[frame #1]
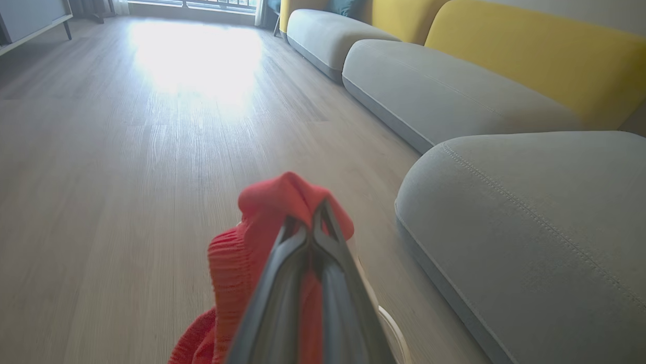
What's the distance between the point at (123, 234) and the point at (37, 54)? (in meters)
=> 1.733m
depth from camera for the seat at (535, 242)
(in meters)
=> 0.413m
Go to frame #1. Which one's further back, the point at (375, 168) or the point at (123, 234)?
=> the point at (375, 168)
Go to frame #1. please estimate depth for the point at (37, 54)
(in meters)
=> 1.411m
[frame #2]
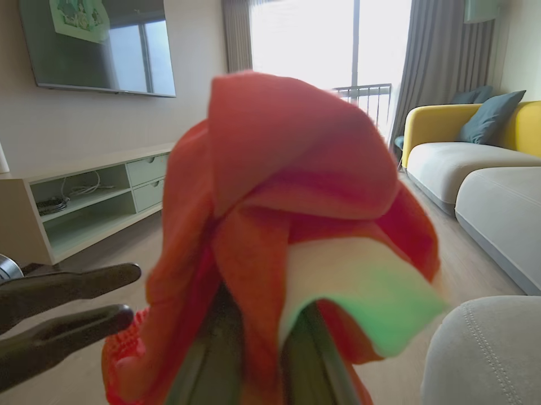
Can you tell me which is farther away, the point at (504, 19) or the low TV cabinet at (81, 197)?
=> the point at (504, 19)
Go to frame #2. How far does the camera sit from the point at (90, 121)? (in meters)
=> 1.670m
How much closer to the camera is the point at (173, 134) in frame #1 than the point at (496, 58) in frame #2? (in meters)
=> 1.745m
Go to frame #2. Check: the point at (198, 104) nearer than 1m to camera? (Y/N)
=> N
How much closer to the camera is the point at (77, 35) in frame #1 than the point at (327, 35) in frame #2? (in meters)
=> 1.657m
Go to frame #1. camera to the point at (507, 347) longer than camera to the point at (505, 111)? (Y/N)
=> N
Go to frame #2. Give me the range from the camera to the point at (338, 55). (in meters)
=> 3.500m
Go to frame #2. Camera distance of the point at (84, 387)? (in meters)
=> 0.725m
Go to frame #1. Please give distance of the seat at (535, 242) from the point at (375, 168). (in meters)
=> 0.675m
